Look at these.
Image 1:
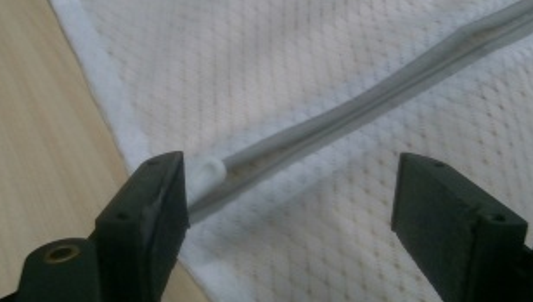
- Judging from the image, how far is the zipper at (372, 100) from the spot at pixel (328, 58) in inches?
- ~1.0 inches
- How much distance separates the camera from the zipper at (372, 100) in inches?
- ~5.9 inches
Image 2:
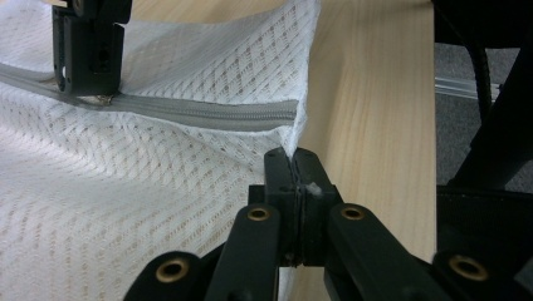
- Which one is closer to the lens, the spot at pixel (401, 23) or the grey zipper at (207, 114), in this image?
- The grey zipper at (207, 114)
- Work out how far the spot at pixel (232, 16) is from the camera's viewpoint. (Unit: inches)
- ~8.9 inches
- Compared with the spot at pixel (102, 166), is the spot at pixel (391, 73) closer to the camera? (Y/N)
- N
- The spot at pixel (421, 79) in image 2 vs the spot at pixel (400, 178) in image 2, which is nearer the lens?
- The spot at pixel (400, 178) in image 2
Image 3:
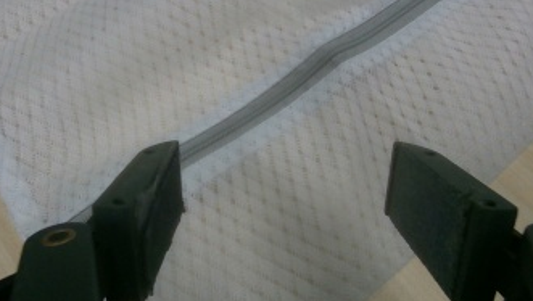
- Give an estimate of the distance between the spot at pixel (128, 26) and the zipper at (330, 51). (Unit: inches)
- ~3.8 inches
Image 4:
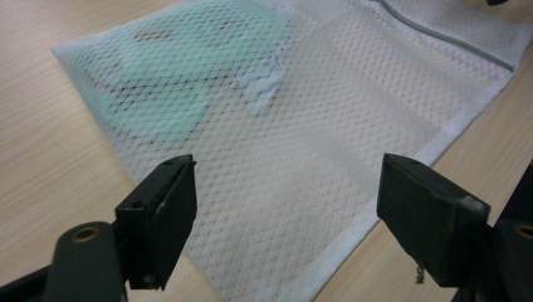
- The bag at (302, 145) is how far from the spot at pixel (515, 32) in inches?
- ~11.1 inches
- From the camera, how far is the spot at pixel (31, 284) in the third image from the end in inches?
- ~4.3 inches
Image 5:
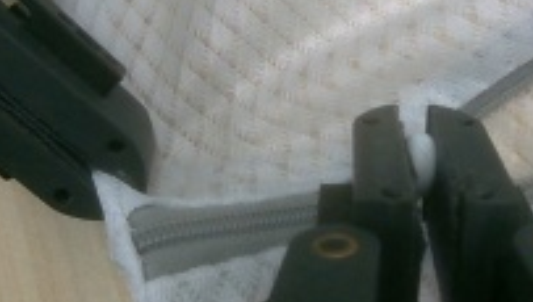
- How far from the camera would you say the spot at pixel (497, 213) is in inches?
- ~2.6 inches
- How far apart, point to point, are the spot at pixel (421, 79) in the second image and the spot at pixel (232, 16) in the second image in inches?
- ~6.0 inches
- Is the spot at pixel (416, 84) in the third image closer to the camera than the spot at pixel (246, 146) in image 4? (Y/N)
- Y
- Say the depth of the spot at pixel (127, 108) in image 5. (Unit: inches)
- ~3.9 inches
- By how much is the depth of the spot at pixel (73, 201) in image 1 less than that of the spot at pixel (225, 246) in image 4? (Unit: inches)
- 1.0 inches
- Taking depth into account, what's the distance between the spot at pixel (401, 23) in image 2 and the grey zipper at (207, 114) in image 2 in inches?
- ~6.4 inches
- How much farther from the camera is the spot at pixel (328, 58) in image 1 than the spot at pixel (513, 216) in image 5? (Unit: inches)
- 3.6 inches
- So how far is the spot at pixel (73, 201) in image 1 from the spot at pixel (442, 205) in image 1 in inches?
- ~4.8 inches
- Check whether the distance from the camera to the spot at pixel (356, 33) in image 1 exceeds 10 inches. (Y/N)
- N
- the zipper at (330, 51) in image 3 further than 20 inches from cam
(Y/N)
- N
